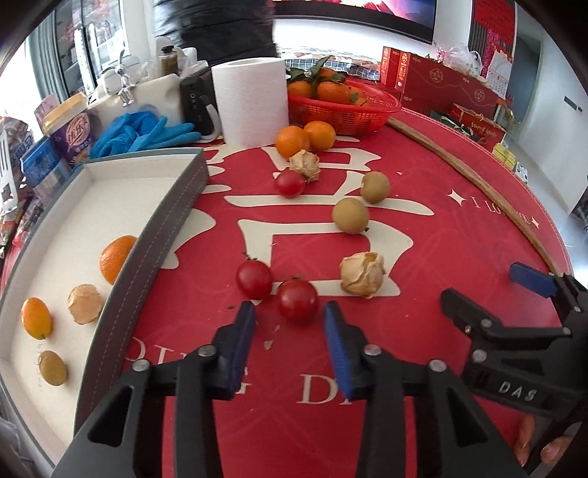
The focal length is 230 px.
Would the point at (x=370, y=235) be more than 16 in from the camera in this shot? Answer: no
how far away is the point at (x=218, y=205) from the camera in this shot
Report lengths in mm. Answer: About 179 mm.
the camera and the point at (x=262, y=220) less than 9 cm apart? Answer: no
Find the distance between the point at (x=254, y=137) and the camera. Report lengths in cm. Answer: Close to 22.4 cm.
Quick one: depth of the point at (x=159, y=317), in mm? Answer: Estimated at 124 mm.
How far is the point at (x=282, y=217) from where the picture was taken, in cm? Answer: Close to 17.0 cm.
